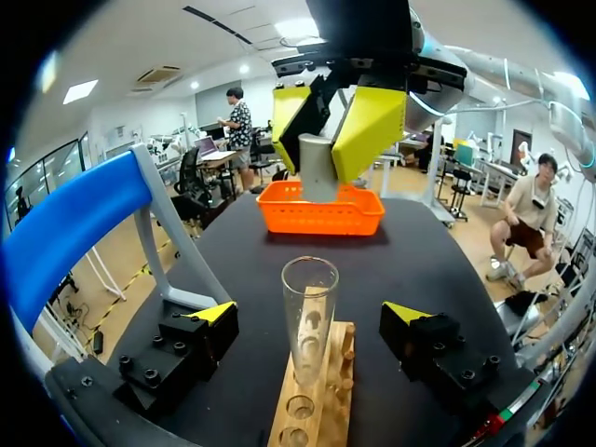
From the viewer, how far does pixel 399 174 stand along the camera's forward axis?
380.8cm

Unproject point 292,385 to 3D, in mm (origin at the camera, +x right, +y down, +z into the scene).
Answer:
(-17, 175, 178)

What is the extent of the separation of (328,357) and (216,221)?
491mm

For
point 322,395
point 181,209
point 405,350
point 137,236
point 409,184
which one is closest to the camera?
point 405,350

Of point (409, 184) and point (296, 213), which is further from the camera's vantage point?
point (409, 184)

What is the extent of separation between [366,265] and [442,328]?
316 millimetres

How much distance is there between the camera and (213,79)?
3.434m

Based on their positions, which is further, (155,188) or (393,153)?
(393,153)

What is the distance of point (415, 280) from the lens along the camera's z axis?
1.070ft

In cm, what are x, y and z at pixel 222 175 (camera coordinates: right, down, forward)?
(-111.0, -74.9, 233.1)

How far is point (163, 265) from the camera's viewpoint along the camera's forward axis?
1524mm

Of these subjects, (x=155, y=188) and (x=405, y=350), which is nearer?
(x=405, y=350)

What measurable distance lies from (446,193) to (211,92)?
6.554 meters

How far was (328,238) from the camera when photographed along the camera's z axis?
45.5 centimetres

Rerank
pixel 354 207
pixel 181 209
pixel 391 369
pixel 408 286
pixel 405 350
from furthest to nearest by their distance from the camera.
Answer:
pixel 181 209
pixel 354 207
pixel 408 286
pixel 391 369
pixel 405 350

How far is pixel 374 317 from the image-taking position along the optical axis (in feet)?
0.891

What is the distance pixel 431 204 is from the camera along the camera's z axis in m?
2.153

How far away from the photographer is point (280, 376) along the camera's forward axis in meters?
0.199

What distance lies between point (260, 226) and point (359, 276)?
0.952 ft

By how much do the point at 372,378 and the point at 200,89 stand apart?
6690mm

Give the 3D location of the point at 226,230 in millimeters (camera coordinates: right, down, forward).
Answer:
(-217, -7, 502)

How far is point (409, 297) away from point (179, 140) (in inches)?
113.19

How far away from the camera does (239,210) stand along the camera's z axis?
0.600 m
